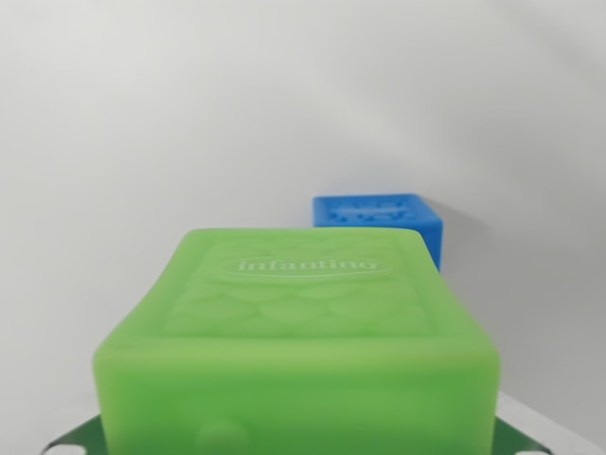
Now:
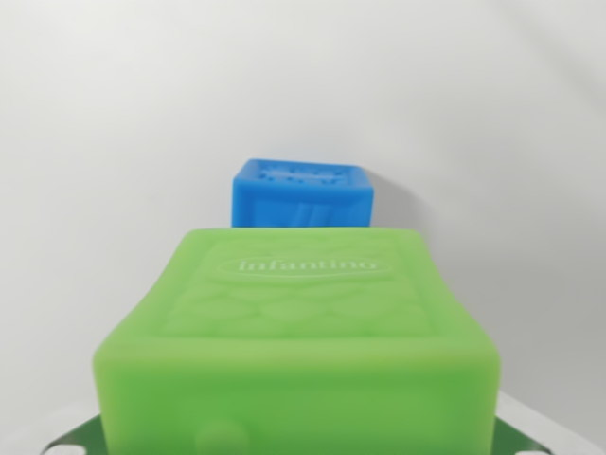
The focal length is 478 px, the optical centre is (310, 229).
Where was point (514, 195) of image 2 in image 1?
[562, 207]
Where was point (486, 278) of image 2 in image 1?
[541, 286]
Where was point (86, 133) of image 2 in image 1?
[163, 187]
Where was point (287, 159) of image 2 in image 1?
[347, 193]
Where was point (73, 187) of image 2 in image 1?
[154, 236]
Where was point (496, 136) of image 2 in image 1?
[541, 154]
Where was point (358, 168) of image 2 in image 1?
[415, 196]
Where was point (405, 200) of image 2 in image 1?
[460, 221]
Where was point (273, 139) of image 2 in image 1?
[333, 177]
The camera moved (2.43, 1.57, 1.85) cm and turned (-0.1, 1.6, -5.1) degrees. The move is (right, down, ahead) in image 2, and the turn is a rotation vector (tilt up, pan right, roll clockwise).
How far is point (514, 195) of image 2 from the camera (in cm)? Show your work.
Same point in image 1: (562, 207)
Lens distortion: small
Without the rotation = (562, 207) rotated by (0.1, -1.6, 5.1) degrees = (546, 228)
Disparity in y = 228 - 195 = 33 px
Pixels from centre = 228 - 229 = -1 px
Depth = (focal length · move down - pixels from centre · move ahead) / disparity = (478 · 1.57 - (-1) · 1.85) / 33 = (750.46 - (-1.85)) / 33 = 752.31 / 33 = 22.8 cm
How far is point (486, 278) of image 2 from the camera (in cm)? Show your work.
Same point in image 1: (541, 286)
Lens distortion: small
Without the rotation = (541, 286) rotated by (0.1, -1.6, 5.1) degrees = (519, 304)
Disparity in x = 519 - 486 = 33 px
Pixels from centre = 519 - 310 = 209 px
Depth = (focal length · move right - pixels from centre · move ahead) / disparity = (478 · 2.43 - 209 · 1.85) / 33 = (1161.54 - 386.65) / 33 = 774.89 / 33 = 23.5 cm
